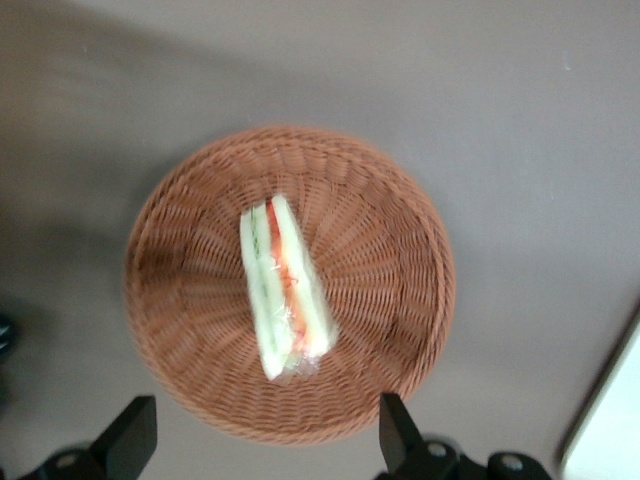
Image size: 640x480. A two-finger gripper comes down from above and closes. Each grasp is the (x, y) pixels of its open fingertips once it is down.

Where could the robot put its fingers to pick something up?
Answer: [[248, 338], [333, 301]]

